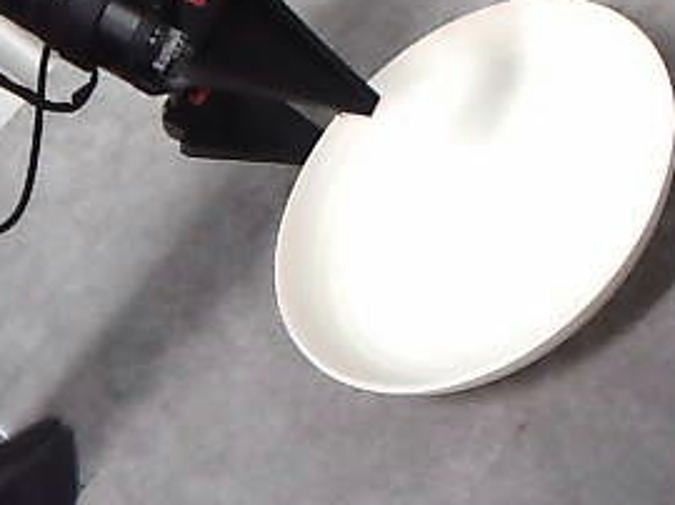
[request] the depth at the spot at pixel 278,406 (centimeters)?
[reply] 51.2 centimeters
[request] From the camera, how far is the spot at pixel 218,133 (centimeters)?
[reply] 52.0 centimeters
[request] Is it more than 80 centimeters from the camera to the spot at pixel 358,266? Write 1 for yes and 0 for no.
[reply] 0
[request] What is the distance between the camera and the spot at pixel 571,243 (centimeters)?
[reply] 43.8 centimeters
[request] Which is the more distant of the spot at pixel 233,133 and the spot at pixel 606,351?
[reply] the spot at pixel 233,133
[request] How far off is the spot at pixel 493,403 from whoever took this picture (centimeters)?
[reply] 43.7 centimeters
